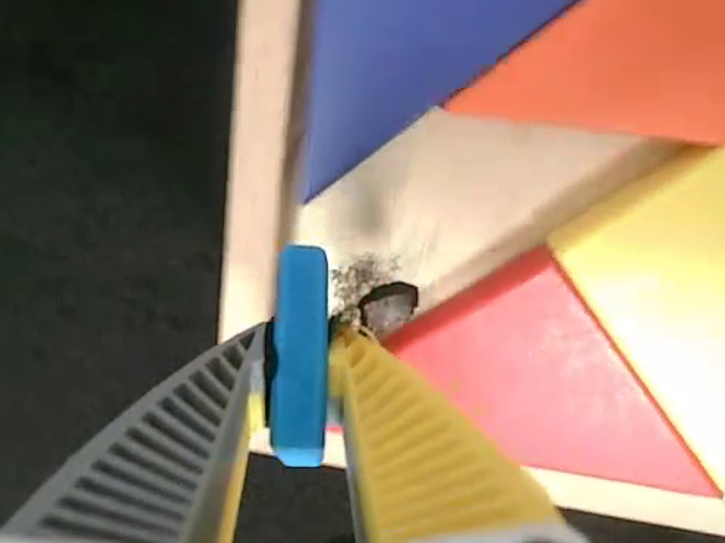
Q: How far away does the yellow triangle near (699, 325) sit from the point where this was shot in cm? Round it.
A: 13 cm
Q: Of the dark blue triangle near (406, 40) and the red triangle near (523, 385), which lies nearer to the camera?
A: The dark blue triangle
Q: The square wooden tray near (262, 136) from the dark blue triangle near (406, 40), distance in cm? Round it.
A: 3 cm
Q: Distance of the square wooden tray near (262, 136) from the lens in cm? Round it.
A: 12 cm
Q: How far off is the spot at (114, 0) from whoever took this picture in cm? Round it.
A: 12 cm
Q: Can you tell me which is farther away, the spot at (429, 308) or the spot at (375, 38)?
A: The spot at (429, 308)
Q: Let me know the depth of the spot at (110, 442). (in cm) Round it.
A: 9 cm
